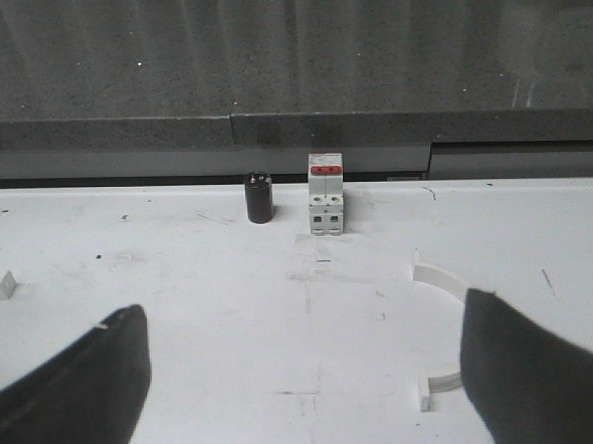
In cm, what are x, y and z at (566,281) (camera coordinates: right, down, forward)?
(25.0, 5.5, 46.3)

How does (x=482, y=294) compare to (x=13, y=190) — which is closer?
(x=482, y=294)

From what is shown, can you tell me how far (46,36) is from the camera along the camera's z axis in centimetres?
75.9

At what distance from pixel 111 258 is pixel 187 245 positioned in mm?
77

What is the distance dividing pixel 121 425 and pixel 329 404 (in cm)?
30.2

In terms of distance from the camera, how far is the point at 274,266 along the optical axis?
49.6 centimetres

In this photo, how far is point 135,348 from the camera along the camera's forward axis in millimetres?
108

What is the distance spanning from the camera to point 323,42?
2.275ft

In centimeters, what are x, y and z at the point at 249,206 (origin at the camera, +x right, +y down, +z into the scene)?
(-5.1, -1.7, 53.8)

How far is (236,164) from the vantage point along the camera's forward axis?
592 millimetres

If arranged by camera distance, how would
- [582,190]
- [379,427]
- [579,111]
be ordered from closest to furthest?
[379,427] → [579,111] → [582,190]

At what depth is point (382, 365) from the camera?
40.6 cm

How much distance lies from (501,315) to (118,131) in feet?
1.737

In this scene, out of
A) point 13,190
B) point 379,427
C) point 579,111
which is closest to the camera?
point 379,427

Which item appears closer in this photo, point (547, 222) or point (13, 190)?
point (547, 222)

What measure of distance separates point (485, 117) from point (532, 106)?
0.159 ft

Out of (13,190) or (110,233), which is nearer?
(110,233)

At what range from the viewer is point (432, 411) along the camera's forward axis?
14.76 inches

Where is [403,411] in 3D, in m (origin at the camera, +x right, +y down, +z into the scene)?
(0.080, 0.141, 0.375)

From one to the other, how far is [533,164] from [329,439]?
0.402 m

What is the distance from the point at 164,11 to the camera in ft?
2.726

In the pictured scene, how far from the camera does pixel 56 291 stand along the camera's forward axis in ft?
1.586

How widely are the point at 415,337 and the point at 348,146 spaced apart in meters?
0.233
